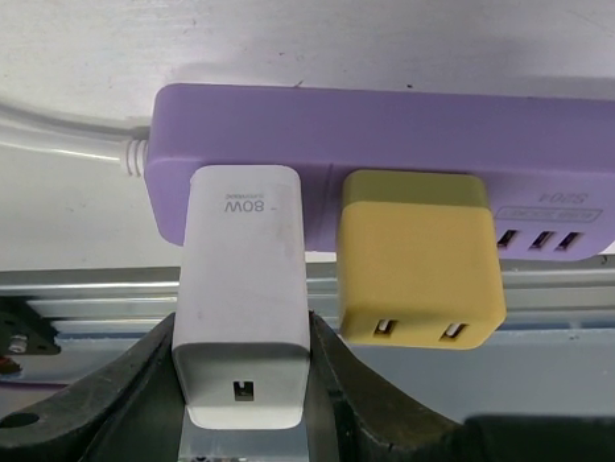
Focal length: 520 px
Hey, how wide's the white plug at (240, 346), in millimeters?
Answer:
30 millimeters
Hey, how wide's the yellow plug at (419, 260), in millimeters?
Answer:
40 millimeters
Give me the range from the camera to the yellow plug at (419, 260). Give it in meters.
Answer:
0.129 meters
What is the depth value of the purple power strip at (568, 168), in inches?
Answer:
5.8 inches
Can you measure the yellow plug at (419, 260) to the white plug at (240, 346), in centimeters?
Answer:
5.0 centimeters
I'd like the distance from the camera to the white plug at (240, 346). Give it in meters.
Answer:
0.116 meters
